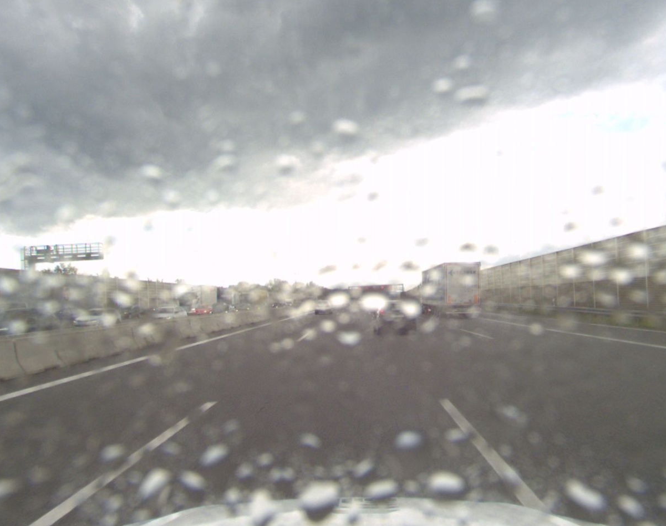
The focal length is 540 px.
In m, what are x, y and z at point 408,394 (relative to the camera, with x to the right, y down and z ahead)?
(1.21, 2.06, 8.37)

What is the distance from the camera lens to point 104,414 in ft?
24.2

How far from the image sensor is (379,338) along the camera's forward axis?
68.0 feet

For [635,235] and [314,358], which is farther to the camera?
[635,235]

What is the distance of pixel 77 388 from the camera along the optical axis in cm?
965

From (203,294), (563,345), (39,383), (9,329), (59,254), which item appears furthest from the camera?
(203,294)

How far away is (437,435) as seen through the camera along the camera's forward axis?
5781 mm

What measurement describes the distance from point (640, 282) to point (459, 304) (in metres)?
12.1

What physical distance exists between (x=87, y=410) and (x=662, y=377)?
31.8 feet

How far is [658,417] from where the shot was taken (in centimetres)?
635

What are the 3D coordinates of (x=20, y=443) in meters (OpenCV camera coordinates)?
(-3.43, 1.97, 5.90)

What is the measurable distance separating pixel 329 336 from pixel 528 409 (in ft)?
50.0

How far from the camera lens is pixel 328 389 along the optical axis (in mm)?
8889

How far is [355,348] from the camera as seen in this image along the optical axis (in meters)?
16.8

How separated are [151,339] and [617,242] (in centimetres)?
3414

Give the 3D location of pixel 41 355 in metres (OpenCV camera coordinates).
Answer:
(-6.66, 2.11, 12.41)

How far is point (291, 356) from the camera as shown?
575 inches

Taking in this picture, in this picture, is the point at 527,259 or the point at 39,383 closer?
the point at 39,383

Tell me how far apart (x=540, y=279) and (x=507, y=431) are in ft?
176

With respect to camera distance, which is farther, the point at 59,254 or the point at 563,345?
the point at 59,254

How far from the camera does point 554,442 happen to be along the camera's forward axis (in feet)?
17.8

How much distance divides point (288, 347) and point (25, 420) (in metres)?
10.9

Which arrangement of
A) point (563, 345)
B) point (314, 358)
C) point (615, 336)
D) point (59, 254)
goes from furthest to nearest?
point (59, 254)
point (615, 336)
point (563, 345)
point (314, 358)
